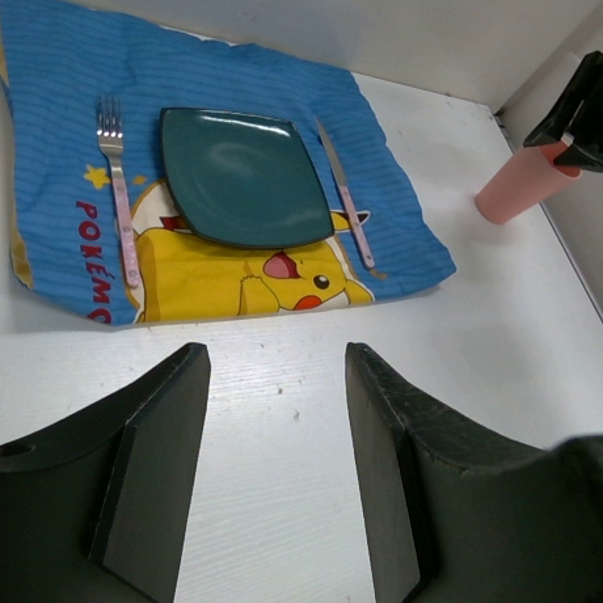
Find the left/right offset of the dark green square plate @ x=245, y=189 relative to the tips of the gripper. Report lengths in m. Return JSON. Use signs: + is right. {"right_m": -0.045}
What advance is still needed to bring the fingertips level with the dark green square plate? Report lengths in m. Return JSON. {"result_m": 0.351}
